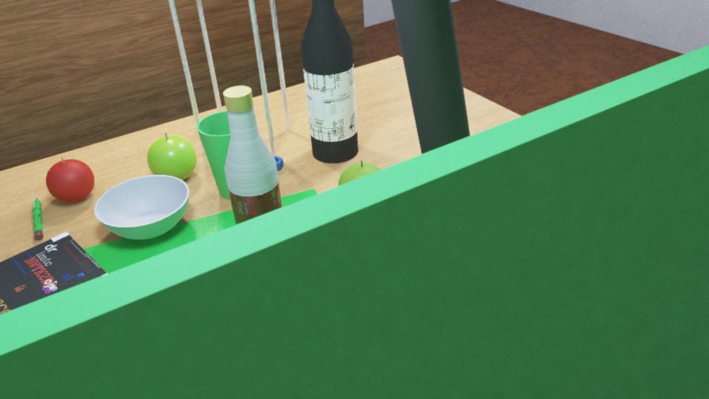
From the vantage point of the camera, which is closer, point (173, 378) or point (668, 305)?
point (173, 378)

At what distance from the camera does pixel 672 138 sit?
1.162 feet

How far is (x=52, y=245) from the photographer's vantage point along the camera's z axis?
806 mm

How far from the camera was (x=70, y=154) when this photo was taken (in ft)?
3.437

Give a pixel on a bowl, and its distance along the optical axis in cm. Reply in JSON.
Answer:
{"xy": [143, 206], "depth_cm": 88.3}

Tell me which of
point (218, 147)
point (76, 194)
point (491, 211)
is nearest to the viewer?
point (491, 211)

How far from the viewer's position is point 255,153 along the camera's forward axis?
0.682m

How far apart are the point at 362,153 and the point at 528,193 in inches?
27.62

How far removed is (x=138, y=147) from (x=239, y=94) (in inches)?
18.77

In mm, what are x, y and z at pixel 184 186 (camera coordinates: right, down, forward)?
(-239, -18, 858)

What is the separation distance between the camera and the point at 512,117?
1.073 metres

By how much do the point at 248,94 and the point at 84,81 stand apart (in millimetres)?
664

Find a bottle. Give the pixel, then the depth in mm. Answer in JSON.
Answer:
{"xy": [248, 161], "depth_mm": 681}

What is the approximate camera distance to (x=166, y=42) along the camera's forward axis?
1.217 m

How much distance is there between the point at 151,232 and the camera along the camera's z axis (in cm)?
79.9

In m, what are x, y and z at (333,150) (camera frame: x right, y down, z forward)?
(-0.033, -0.078, 0.962)

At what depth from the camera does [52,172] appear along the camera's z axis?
0.889 meters

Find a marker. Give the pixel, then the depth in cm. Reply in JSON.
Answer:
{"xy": [37, 220], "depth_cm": 86.7}

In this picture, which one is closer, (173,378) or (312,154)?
(173,378)

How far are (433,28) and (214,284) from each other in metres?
0.457
